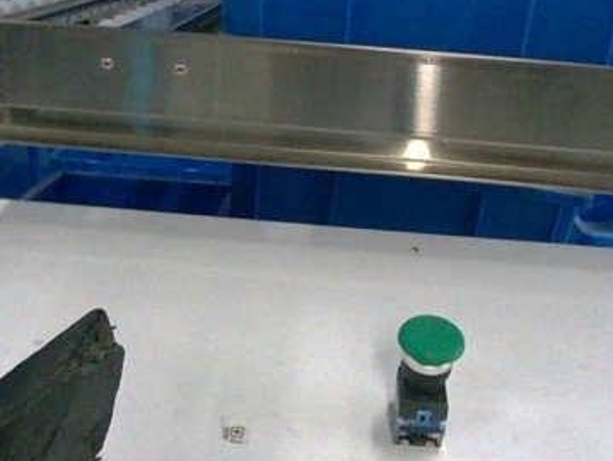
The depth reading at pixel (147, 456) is 413 mm.
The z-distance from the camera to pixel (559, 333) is 507 mm.
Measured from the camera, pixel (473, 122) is 503 mm away.
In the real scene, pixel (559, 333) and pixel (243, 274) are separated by 244 mm, point to point.
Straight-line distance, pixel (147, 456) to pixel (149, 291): 150 mm.
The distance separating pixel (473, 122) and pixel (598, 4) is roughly 125 mm.
